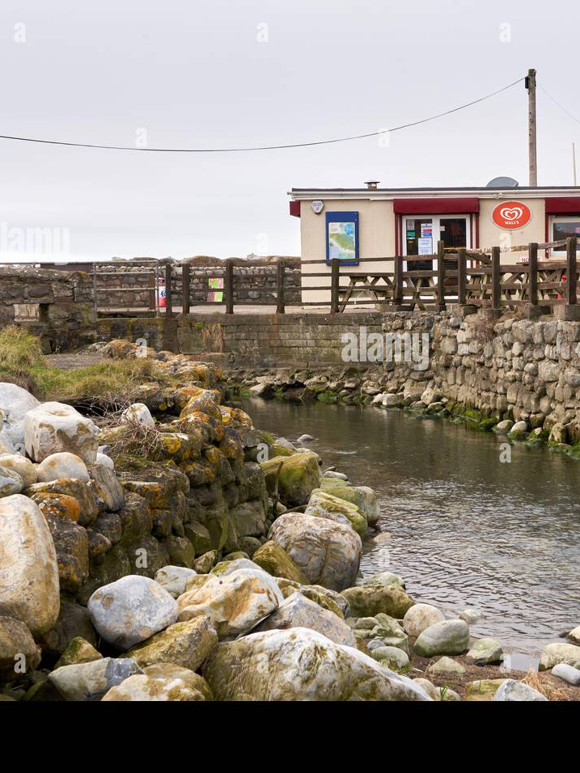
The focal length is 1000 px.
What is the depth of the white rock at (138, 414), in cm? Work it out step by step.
Endpoints: (122, 417), (153, 418)
True size ~ 22.0 cm
Size in the image = sqrt((153 - 122)**2 + (418 - 417)**2) = 31 px
Depth = focal length * true size / size in the image = 1000 * 22.0 / 31 = 709.7 cm
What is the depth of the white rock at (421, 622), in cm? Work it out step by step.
Endpoints: (404, 631), (440, 609)
True size ~ 26.6 cm
Size in the image = sqrt((440 - 404)**2 + (631 - 609)**2) = 42 px
Depth = focal length * true size / size in the image = 1000 * 26.6 / 42 = 633.3 cm
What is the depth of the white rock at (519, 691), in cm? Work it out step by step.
Endpoints: (492, 698), (547, 698)
True size ~ 26.5 cm
Size in the image = 547 - 492 = 55 px
Depth = focal length * true size / size in the image = 1000 * 26.5 / 55 = 481.8 cm
